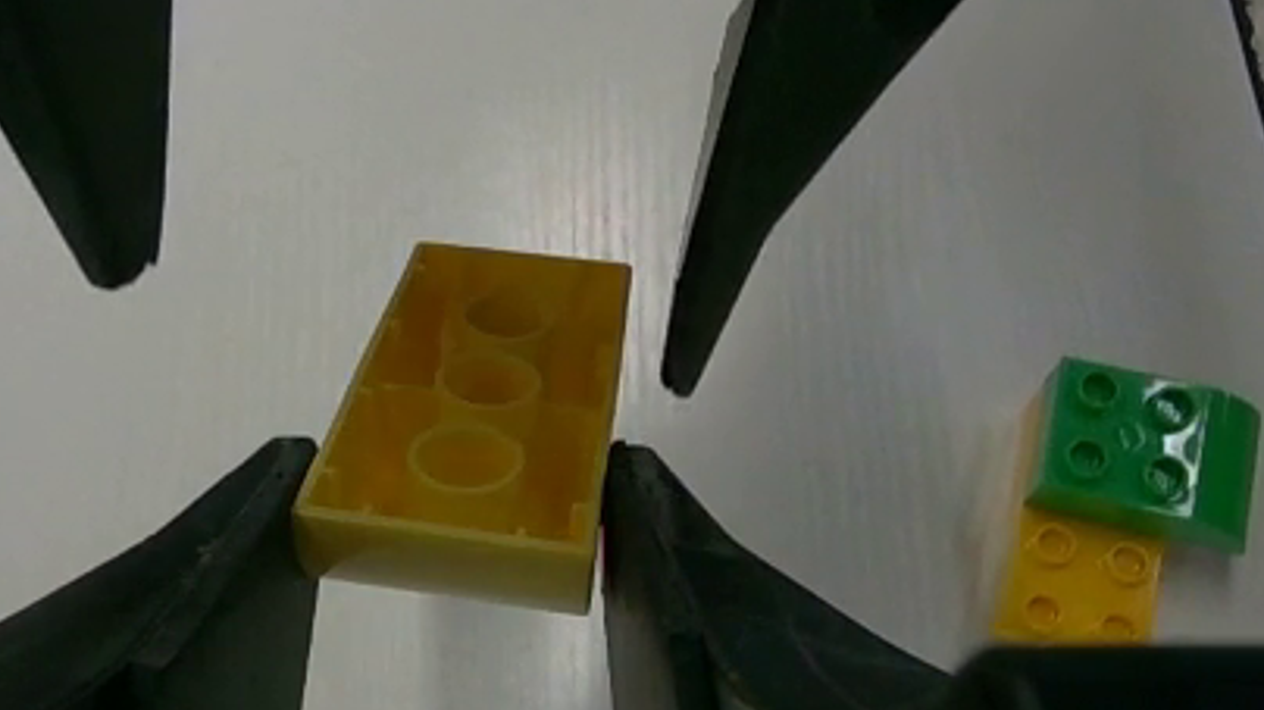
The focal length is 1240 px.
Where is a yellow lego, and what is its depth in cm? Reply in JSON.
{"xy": [455, 480], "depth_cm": 13.5}
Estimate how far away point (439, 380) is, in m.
0.149
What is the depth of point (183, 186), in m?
0.380
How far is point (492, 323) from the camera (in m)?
0.162
